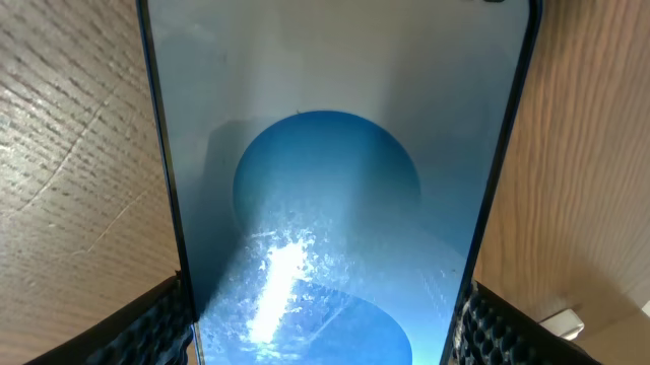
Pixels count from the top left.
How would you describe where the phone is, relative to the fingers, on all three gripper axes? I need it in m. right: 0.003, then up: 0.057, then forward: 0.001
